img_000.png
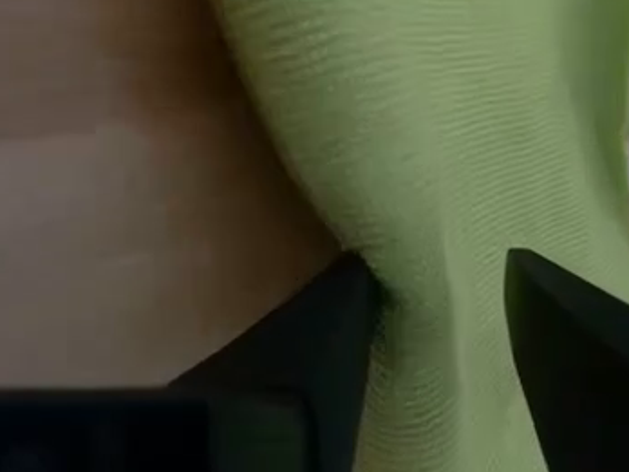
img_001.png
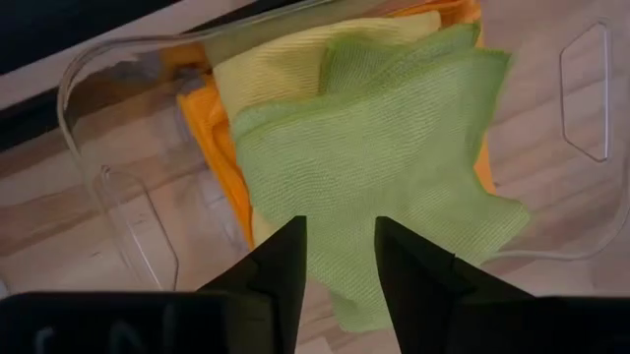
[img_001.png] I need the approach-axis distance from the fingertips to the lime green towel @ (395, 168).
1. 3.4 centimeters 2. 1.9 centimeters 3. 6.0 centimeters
3
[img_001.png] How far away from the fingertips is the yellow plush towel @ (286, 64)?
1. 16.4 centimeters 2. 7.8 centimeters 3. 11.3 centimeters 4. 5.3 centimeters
3
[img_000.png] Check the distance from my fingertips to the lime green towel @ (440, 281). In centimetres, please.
0.3 centimeters
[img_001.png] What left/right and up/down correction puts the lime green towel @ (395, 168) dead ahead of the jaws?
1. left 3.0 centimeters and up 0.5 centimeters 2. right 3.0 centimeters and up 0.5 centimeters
2
